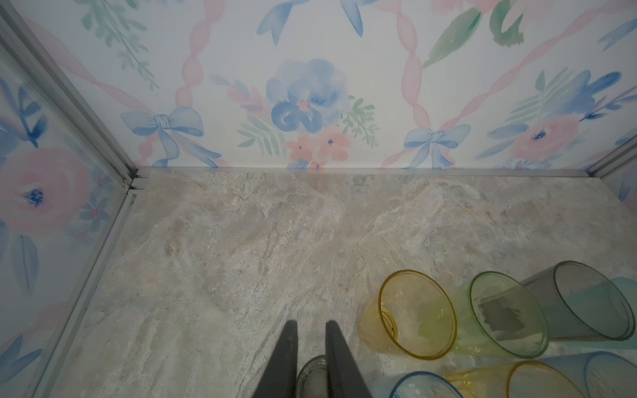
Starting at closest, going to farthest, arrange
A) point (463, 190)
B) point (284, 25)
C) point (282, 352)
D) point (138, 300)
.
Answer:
point (282, 352) → point (284, 25) → point (138, 300) → point (463, 190)

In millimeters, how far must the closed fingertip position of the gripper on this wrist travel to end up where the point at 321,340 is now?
281

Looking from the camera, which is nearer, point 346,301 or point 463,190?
point 346,301

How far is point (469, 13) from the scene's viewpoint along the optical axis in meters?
0.33

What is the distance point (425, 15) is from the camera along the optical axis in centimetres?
32.8

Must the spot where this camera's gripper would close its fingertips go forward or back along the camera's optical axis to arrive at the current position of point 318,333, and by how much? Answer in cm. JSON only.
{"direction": "forward", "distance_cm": 24.6}

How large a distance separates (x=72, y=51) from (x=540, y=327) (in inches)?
27.45

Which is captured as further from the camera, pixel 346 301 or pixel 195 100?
pixel 195 100

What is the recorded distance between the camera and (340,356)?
2.82 inches

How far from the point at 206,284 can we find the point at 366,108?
41.5 cm

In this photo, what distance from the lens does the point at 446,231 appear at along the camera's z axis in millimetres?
459

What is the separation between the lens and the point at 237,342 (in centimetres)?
32.8

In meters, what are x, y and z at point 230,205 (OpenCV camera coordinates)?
(-0.169, 0.006, 0.450)

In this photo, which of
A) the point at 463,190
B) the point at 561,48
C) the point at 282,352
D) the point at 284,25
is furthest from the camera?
the point at 463,190

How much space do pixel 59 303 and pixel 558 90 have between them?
3.172 feet

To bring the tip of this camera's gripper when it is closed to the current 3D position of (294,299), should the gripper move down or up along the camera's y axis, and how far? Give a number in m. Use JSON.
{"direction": "down", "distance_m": 0.098}

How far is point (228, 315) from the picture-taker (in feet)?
1.13

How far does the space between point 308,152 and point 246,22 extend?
0.25 meters

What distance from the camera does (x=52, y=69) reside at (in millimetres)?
338

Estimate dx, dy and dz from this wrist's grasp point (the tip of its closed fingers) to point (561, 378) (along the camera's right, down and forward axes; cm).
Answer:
(23.7, 10.7, 11.8)

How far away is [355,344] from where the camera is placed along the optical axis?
1.105 ft

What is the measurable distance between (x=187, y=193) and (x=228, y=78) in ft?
0.75

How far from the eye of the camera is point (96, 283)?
362 millimetres

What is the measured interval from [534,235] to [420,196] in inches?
9.60

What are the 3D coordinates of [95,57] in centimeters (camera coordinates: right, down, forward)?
(-33.2, -20.7, 33.9)

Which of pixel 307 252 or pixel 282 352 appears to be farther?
pixel 307 252

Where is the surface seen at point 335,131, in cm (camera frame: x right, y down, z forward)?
(4.6, -14.1, 47.1)
